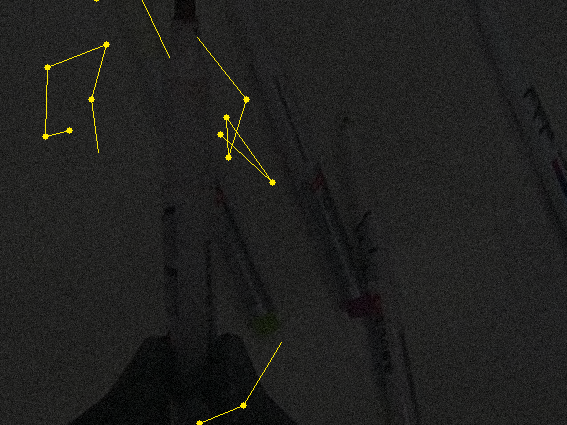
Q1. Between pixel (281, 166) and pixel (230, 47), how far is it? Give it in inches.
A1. 1.7

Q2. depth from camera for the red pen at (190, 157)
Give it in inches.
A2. 4.6

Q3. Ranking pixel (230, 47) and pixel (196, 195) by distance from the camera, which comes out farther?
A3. pixel (230, 47)

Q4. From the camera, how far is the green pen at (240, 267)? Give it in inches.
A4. 9.3

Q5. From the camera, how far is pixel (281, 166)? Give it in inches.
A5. 9.6

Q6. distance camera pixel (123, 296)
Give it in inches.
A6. 9.1

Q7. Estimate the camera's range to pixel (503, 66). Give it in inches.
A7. 10.1

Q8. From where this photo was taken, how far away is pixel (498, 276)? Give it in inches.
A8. 10.6

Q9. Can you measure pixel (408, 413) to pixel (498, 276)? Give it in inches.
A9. 2.5

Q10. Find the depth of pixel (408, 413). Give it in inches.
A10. 10.0

